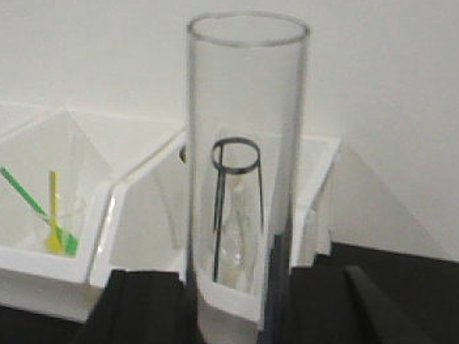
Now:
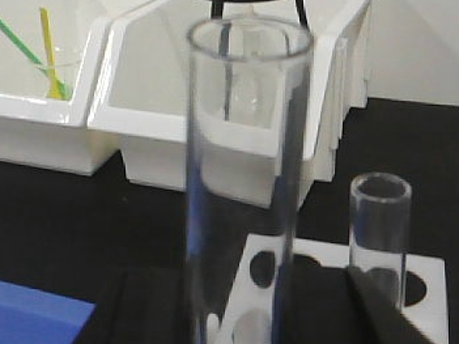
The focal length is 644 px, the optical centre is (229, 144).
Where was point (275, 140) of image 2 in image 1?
moved
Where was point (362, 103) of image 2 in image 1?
[328, 251]
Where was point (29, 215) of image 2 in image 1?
out of view
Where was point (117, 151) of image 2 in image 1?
hidden
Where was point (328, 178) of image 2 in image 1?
hidden
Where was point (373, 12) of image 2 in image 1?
[336, 170]
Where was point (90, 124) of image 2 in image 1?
[92, 281]
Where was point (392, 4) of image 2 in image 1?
[353, 165]
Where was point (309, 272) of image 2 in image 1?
on the gripper
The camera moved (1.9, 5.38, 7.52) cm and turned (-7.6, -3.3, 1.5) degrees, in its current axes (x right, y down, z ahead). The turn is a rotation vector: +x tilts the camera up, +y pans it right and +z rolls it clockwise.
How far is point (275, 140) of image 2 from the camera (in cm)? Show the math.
Match in image 1: it moved, so can't triangulate
Depth by eye ~ 9.3 cm
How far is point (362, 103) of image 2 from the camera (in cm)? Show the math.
Match in image 1: (328, 251)
Lens distortion: small
With the camera's turn undone = (328, 251) rotated by (7.6, 3.3, -1.5) degrees = (367, 162)
Shift in y = 162 - 103 = 59 px
Pixels from centre = 162 - 144 = 18 px
Depth = (focal length * move down - pixels from centre * move ahead) / shift = (644 * 5.38 - 18 * 7.52) / 59 = (3464.72 - 135.36) / 59 = 3329.36 / 59 = 56.4 cm
